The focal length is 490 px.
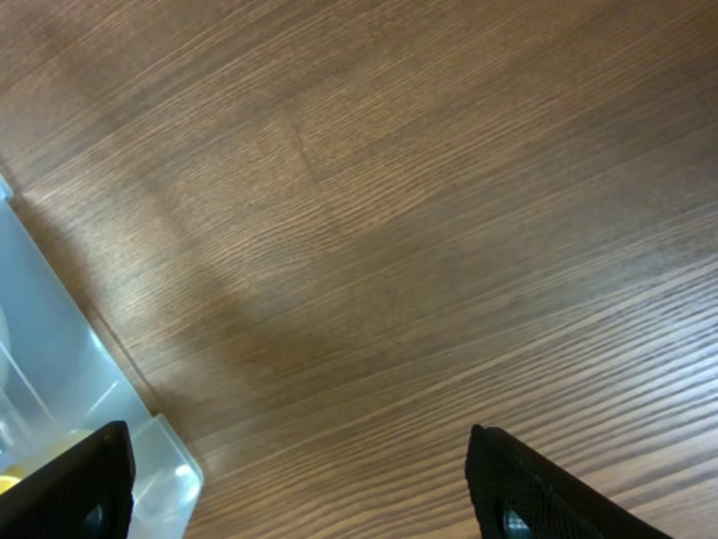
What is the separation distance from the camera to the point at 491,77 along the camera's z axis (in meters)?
0.317

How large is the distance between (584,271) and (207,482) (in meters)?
0.320

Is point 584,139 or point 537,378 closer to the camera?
point 584,139

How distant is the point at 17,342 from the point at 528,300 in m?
0.329

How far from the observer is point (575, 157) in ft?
1.060

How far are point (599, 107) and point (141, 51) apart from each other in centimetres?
30.6

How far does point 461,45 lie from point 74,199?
0.294 metres

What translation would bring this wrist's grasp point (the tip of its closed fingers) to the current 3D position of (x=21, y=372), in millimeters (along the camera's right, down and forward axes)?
(-191, 26, 174)

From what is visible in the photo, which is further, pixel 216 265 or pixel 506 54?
pixel 216 265

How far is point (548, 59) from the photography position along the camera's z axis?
0.314m

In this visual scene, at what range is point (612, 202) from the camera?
32.7 cm

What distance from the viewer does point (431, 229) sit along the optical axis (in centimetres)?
33.5

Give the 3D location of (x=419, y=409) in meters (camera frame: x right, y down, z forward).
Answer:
(0.043, 0.101, 0.356)

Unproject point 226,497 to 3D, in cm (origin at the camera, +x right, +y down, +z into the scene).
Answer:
(-10.5, 18.2, 37.7)

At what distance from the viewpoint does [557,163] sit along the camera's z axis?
324mm

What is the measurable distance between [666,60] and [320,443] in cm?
34.1

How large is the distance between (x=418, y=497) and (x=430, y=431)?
54 mm

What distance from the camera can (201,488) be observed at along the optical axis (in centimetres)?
37.7

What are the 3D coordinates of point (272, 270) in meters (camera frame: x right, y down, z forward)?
(-0.062, 0.001, 0.345)

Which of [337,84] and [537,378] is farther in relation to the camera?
[537,378]

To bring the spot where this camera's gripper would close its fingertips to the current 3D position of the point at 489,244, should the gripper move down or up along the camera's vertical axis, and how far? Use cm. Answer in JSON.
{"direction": "up", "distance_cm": 5.1}

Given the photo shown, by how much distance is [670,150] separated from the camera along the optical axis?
32.0 centimetres

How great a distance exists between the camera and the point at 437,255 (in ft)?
1.107

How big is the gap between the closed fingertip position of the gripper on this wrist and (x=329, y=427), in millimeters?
281

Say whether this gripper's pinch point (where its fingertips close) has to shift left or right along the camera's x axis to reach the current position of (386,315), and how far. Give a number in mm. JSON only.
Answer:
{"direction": "right", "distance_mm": 28}
